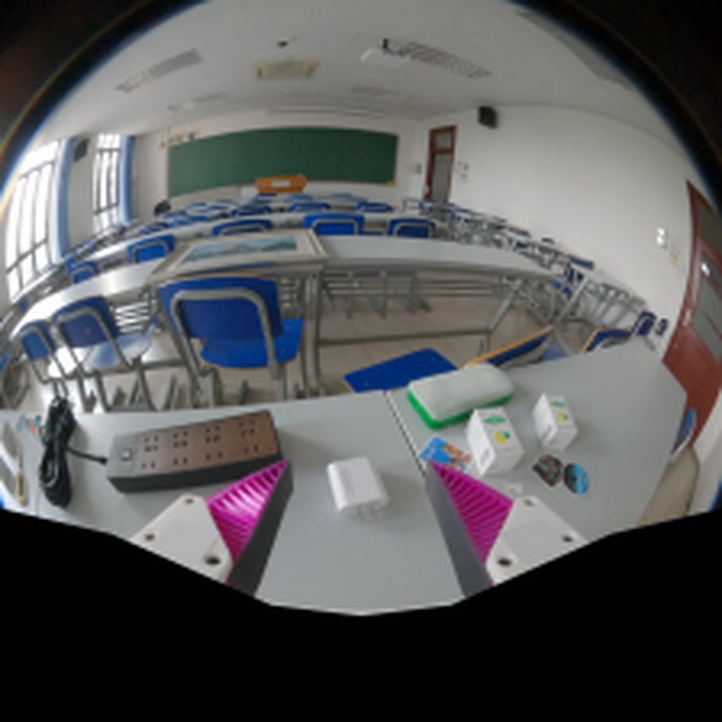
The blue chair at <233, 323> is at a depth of 743 millimetres.
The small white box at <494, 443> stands 45 millimetres high.
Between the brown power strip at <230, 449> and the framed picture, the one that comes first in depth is the brown power strip.
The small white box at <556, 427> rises 46 millimetres from the table.
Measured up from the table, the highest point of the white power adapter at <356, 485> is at 26 millimetres.
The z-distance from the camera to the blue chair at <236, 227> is 1385 millimetres.
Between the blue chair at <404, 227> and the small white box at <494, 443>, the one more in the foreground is the small white box.
